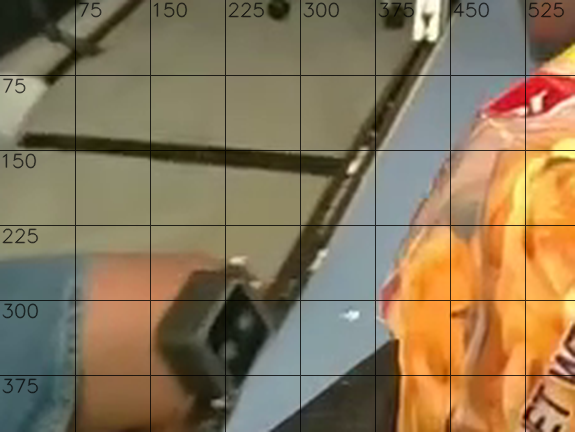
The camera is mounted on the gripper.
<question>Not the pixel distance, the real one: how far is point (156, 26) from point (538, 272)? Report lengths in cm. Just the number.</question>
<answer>269.0</answer>
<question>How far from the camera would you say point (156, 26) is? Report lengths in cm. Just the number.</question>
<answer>266.7</answer>
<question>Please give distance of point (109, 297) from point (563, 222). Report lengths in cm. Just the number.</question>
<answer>39.0</answer>
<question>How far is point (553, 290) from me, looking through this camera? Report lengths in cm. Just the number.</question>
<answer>6.9</answer>
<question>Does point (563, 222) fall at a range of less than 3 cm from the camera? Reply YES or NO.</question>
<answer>NO.</answer>
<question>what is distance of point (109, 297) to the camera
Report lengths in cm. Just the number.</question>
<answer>44.0</answer>
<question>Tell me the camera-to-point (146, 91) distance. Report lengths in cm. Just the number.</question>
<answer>236.8</answer>
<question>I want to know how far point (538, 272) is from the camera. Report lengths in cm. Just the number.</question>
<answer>7.0</answer>
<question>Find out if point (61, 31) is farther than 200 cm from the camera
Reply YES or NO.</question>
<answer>YES.</answer>
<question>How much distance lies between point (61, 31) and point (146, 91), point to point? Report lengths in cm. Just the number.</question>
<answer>51.9</answer>
